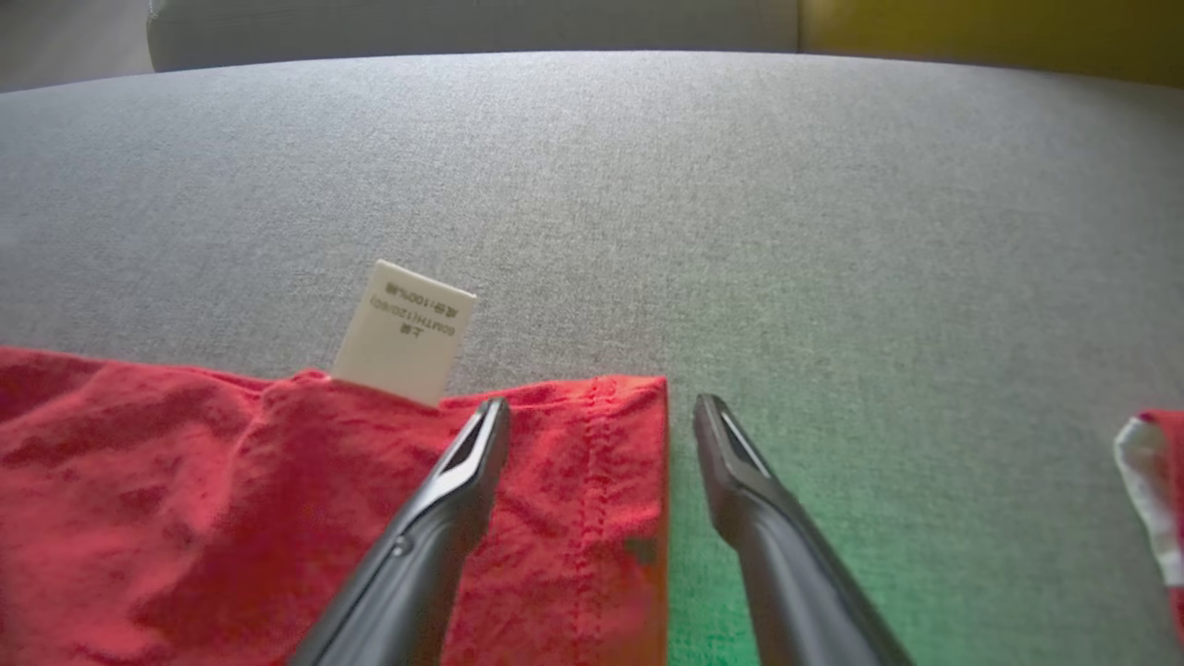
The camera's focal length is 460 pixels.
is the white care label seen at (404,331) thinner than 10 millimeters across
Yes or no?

No.

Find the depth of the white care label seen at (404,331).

Approximately 121 millimeters.

